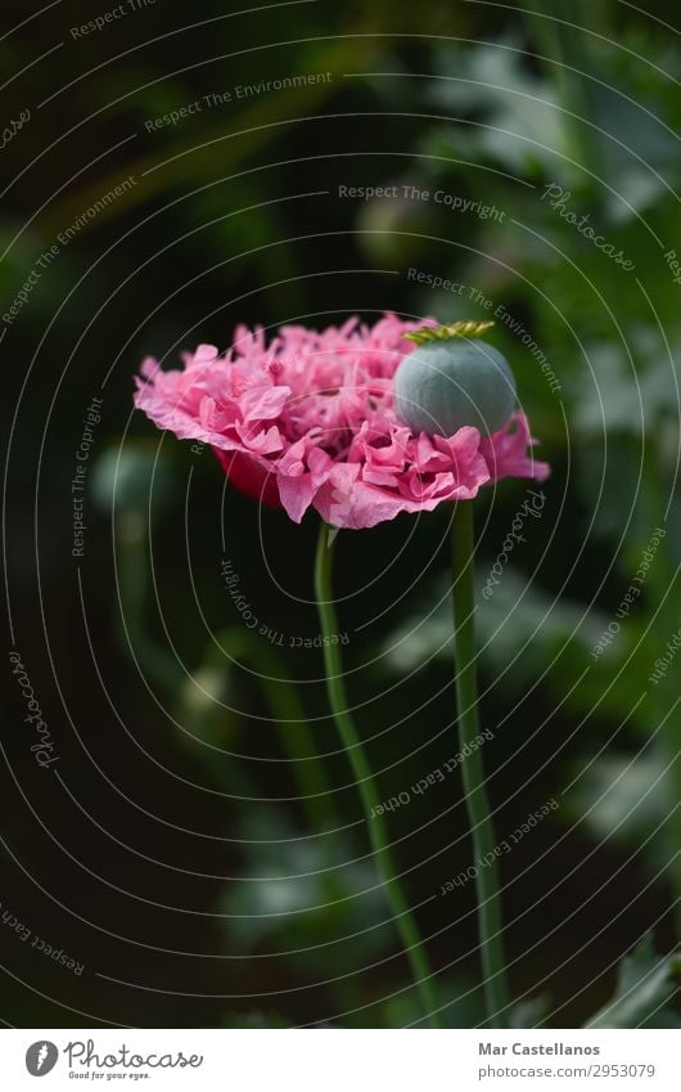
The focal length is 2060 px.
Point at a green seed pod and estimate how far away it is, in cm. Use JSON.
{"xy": [454, 382], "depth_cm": 53.1}
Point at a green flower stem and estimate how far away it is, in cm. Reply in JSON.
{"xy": [476, 763], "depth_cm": 55.8}
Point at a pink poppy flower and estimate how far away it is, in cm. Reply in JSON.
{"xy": [328, 426], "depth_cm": 54.7}
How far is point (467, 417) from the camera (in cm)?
53.6
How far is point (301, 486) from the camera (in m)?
0.531
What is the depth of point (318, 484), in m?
0.528
